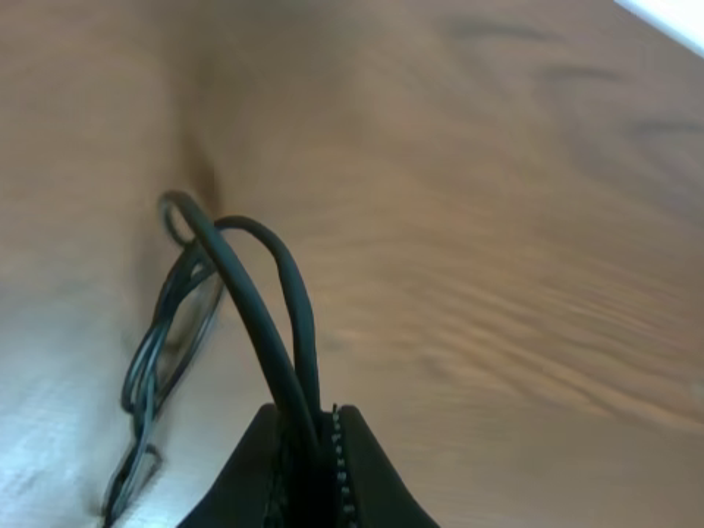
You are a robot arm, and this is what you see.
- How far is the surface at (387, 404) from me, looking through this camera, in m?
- 0.342 m
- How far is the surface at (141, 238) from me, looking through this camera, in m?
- 0.271 m
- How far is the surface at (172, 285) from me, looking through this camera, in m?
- 0.273 m
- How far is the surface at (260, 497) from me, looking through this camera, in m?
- 0.062 m
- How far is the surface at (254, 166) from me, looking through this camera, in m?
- 0.299 m
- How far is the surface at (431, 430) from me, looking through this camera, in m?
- 0.358 m
